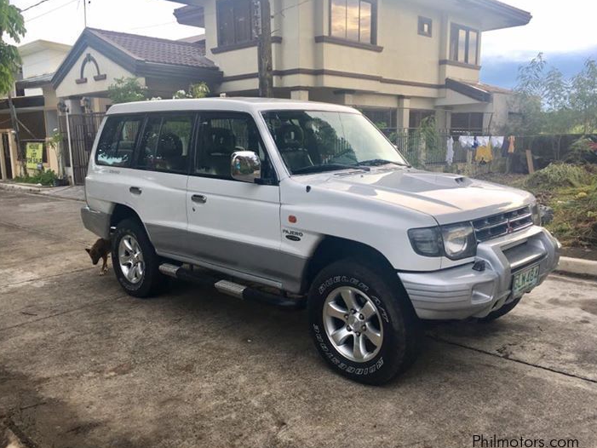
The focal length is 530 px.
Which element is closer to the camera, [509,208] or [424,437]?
[424,437]

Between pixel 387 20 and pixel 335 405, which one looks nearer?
pixel 335 405

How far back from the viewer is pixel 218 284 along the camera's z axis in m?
4.60

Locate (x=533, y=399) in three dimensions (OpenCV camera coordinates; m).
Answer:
(1.56, 1.16, 3.49)

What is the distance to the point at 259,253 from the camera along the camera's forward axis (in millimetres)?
4263

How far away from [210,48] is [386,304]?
49.0 ft

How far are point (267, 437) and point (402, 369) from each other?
1.02 metres

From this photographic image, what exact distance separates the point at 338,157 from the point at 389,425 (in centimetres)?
226

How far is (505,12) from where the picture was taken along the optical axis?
19951 millimetres

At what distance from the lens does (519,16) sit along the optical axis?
20478 mm

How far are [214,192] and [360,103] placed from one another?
13544 mm

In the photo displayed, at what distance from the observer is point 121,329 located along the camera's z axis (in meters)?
4.87

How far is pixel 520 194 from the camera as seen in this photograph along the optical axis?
425cm

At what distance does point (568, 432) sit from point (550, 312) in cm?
222

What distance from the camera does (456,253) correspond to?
342cm

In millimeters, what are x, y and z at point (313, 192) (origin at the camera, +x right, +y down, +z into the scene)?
(112, -226, 3854)

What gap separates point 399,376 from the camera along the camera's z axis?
148 inches

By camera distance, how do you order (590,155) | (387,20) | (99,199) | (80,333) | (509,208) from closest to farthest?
(509,208), (80,333), (99,199), (590,155), (387,20)

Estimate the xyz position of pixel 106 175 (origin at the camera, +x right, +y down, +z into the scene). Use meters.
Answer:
(-2.14, -0.54, 5.90)

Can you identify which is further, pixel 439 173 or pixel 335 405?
pixel 439 173

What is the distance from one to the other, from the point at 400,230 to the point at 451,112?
19.7 meters

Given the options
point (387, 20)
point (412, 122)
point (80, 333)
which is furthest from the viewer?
point (412, 122)

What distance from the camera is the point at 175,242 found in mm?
5061
